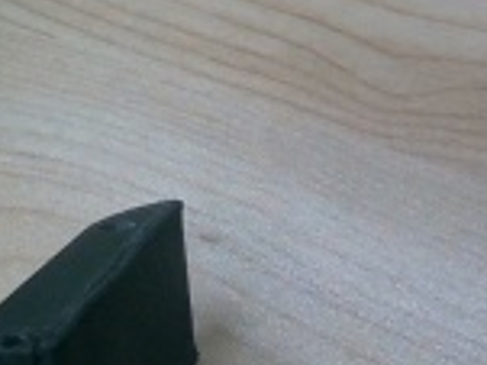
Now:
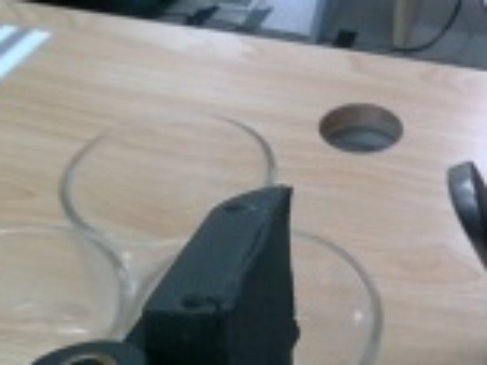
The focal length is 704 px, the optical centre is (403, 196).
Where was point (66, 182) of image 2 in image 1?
out of view
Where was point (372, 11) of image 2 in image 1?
out of view
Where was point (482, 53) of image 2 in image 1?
out of view
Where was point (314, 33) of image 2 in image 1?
out of view
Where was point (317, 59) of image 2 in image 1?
out of view
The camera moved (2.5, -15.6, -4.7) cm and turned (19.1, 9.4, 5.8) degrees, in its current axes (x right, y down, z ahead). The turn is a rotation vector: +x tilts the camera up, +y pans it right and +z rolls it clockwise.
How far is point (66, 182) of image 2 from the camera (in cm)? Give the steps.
Match in image 1: out of view, so can't triangulate
Depth by eye ≈ 24.0 cm
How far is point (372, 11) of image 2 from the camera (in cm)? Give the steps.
Match in image 1: out of view, so can't triangulate
Depth by eye ≈ 193.0 cm
